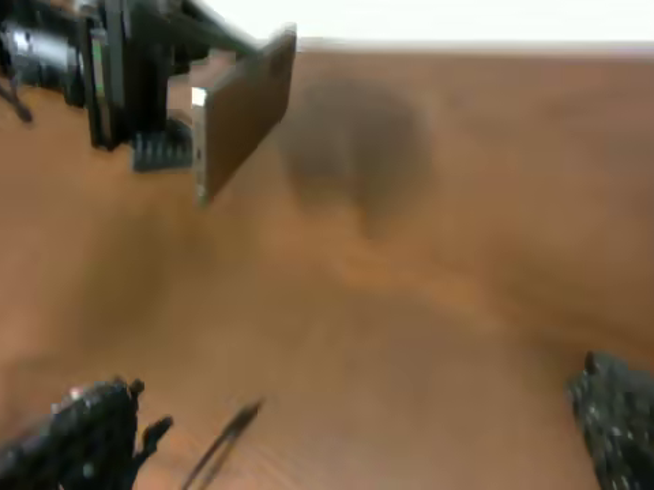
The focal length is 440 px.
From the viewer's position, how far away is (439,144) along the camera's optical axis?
451 mm

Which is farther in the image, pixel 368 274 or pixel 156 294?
pixel 156 294

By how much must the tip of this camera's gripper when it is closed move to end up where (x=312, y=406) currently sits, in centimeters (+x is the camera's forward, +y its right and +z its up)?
(24.7, -1.3, -9.0)

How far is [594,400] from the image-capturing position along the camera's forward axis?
3.09 inches

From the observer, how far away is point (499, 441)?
0.942ft

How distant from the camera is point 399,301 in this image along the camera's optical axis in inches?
14.44

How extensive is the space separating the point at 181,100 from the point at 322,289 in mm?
421

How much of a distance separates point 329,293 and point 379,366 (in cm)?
8.3

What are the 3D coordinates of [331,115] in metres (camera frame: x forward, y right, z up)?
(0.535, 0.007, 0.158)

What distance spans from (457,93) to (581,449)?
467 mm

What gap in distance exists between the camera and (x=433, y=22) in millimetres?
542

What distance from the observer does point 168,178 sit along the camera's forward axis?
56.9cm

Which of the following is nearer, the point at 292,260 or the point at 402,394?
the point at 402,394

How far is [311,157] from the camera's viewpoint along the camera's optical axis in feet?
1.655

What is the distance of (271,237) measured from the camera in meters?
0.454

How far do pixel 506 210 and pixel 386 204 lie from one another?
0.110 meters

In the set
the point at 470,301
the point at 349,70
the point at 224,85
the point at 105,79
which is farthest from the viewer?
the point at 349,70

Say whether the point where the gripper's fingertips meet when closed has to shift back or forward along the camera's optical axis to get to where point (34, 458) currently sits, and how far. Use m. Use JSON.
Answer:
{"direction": "back", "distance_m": 0.026}

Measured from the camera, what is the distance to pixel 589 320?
12.20 inches

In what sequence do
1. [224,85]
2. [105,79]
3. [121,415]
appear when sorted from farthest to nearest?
1. [105,79]
2. [224,85]
3. [121,415]

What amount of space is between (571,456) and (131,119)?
1.056 ft

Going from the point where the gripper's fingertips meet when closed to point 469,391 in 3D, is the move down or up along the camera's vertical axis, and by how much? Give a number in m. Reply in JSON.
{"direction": "down", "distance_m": 0.069}

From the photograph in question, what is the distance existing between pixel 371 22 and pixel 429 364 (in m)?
0.466

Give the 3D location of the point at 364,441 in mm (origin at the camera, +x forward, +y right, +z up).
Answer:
(315, 27, -140)

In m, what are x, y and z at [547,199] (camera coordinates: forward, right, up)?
(0.376, 0.191, 0.040)

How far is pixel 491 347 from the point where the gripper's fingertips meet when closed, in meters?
0.260

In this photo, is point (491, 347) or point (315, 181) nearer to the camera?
point (491, 347)
